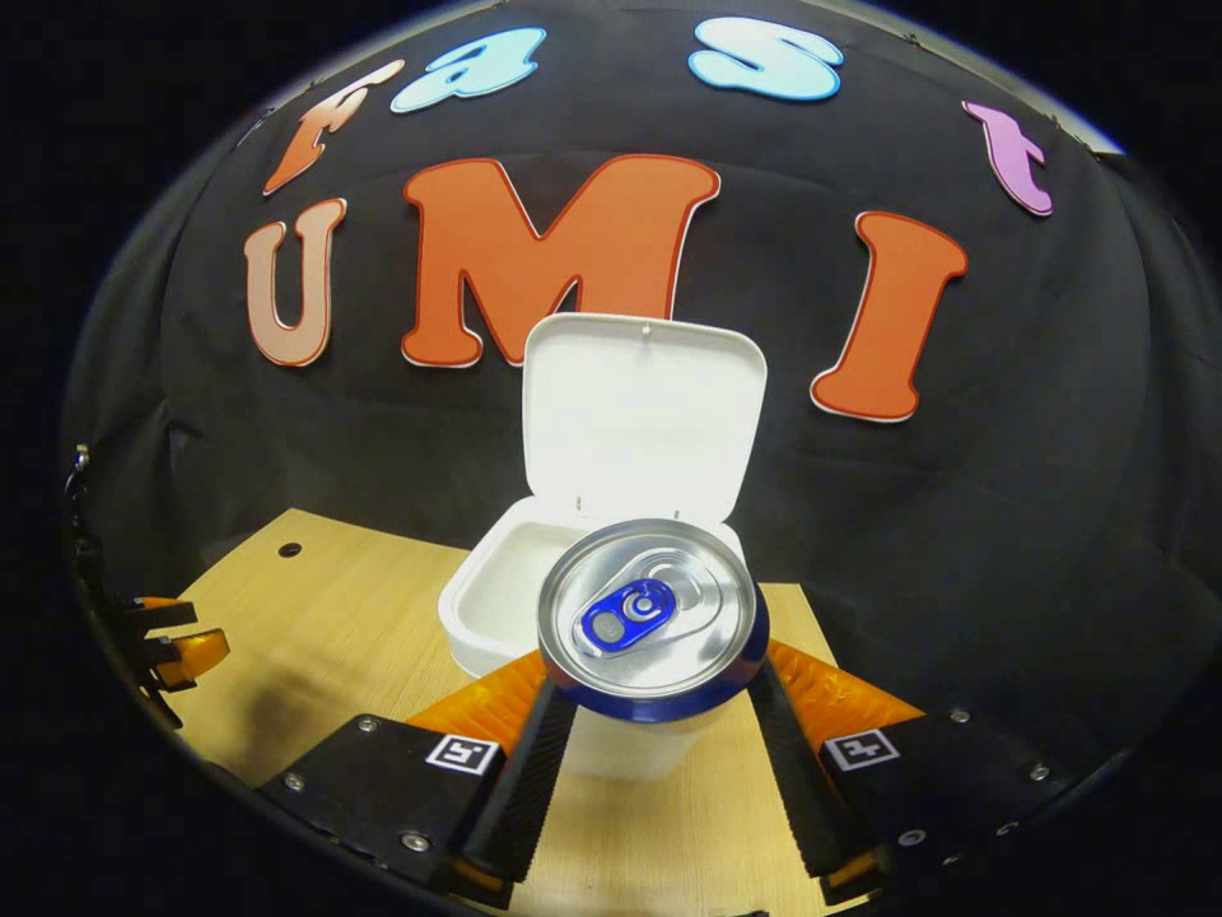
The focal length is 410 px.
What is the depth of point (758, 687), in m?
0.108
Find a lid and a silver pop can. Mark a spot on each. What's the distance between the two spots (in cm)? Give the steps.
Lid: at (644, 386), depth ~ 30.9 cm
Silver pop can: at (649, 594), depth ~ 9.2 cm
Difference across the image ~ 10.6 cm
Depth difference = 30.9 - 9.2 = 21.7 cm
Straight-line distance = sqrt(difference across the image**2 + depth difference**2) = sqrt(10.6**2 + 21.7**2) = 24.2 cm
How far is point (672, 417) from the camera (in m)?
0.319
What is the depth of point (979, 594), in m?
0.508
